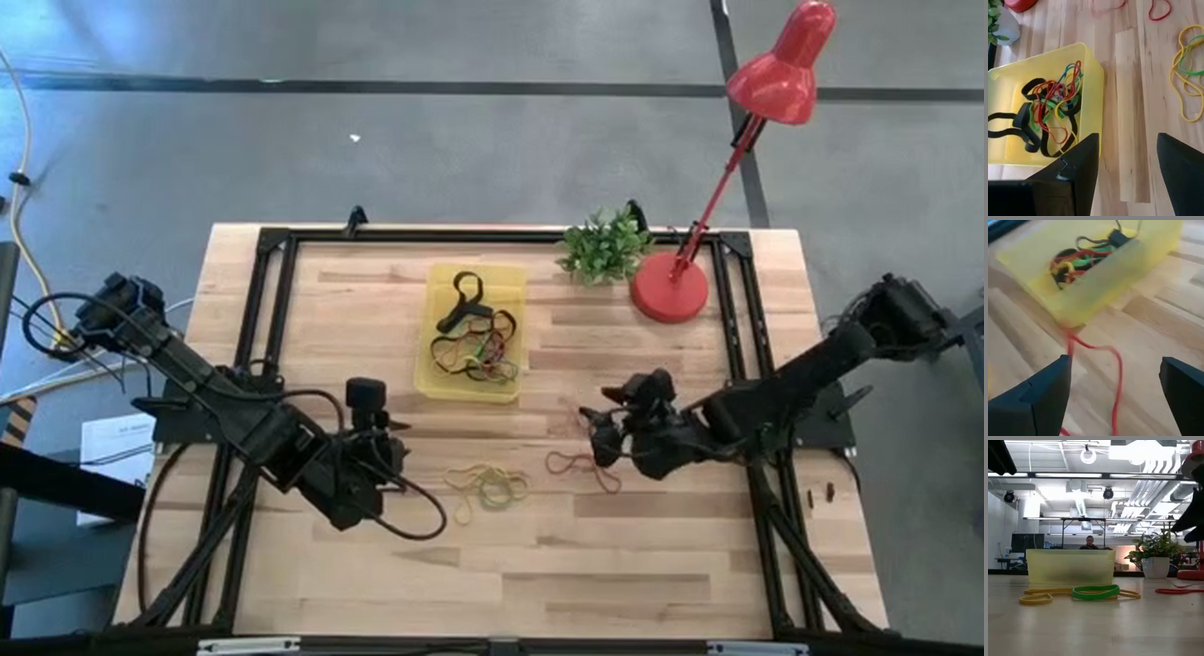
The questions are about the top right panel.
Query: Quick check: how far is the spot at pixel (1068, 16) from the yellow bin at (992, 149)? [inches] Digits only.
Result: 12.6
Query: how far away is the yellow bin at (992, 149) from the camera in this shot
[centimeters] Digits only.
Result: 40.8
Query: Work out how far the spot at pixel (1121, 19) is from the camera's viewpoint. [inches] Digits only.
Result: 13.9
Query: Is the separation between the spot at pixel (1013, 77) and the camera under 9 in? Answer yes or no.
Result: No
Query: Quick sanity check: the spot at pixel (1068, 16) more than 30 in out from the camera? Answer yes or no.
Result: No
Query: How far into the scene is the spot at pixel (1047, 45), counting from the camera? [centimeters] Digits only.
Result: 44.7
